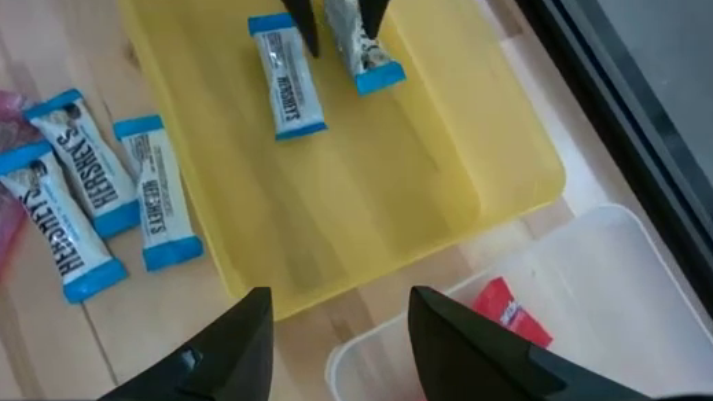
1. Euclidean distance, fingertips → the yellow tray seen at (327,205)? (Unit: inches)
6.9 in
